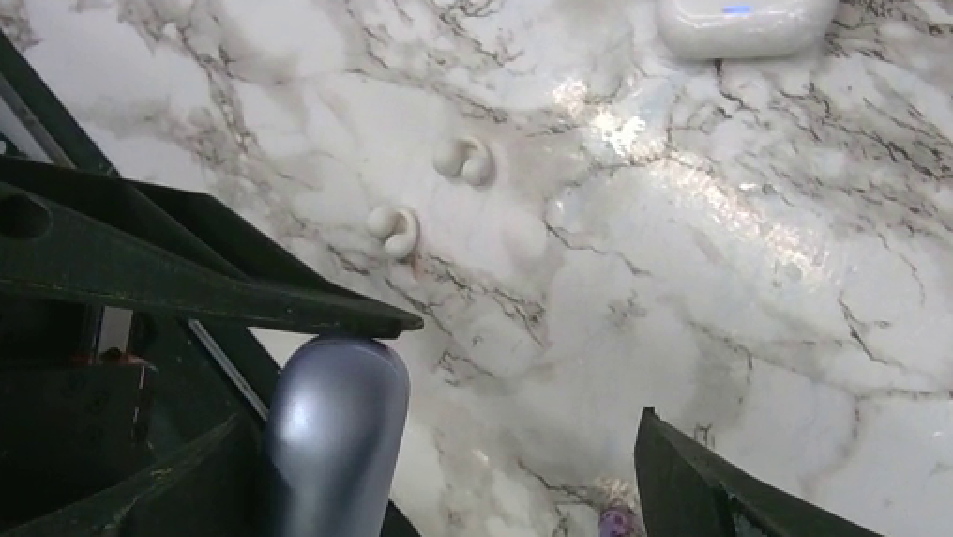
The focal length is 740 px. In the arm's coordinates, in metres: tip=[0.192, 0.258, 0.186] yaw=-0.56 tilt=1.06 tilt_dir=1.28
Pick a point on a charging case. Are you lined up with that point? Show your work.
Charging case: at (758, 2)
Going straight down, the gripper lands at: (645, 433)
Error right in the picture ≈ 0.057 m
Error up in the picture ≈ 0.158 m
Picture right, in the arm's axes = (cos(yaw), sin(yaw)) = (cos(-0.56), sin(-0.56)) = (0.847, -0.531)
Picture up, in the arm's axes = (-sin(yaw), cos(yaw)) = (0.531, 0.847)
Move = error right · picture right + error up · picture up = 0.057 · (0.847, -0.531) + 0.158 · (0.531, 0.847) = (0.132, 0.104) m
Goal = tip + move = (0.192, 0.258) + (0.132, 0.104) = (0.324, 0.362) m
Distance to move = √(0.132² + 0.104²) = 0.168 m
Lined up (within 0.02 m)? 0.168 ≥ 0.02, so no
